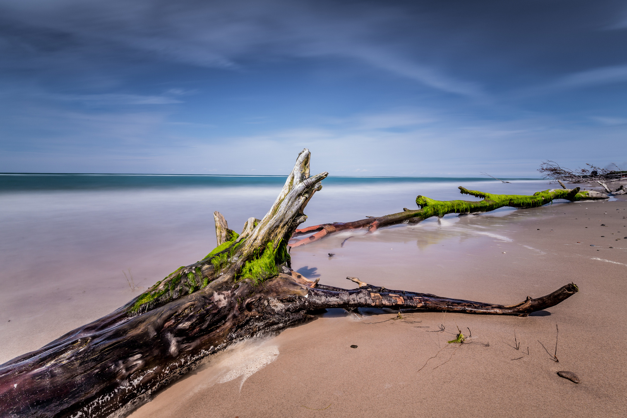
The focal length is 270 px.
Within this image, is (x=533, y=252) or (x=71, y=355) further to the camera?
(x=533, y=252)

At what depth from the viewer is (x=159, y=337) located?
2.09 meters

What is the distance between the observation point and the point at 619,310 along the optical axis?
2945mm

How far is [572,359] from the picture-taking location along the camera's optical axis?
7.10 feet

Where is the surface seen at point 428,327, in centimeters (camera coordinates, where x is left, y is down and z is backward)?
(-116, 120, -279)

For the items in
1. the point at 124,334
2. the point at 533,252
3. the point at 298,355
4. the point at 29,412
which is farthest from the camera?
the point at 533,252

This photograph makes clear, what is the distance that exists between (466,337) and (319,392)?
4.90 feet

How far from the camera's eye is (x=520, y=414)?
169 cm

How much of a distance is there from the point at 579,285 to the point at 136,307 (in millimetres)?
5426

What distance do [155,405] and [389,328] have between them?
2.09 meters

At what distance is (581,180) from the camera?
61.5ft

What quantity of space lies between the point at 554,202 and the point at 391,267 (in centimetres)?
1507

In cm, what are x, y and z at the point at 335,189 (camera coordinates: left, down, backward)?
(-275, -251, -3462)

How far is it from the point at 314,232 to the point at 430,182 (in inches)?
2623

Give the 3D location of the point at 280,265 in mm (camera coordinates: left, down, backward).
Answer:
(417, 709, -3461)

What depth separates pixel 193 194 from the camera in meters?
25.8

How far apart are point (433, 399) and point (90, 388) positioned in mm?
2224

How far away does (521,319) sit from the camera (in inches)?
112

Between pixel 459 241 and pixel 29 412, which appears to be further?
pixel 459 241

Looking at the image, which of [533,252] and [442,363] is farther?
[533,252]

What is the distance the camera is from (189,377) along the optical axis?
2.18 m

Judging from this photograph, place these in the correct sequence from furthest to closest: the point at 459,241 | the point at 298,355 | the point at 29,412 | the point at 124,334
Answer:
the point at 459,241
the point at 298,355
the point at 124,334
the point at 29,412

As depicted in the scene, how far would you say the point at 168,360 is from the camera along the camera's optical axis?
209cm
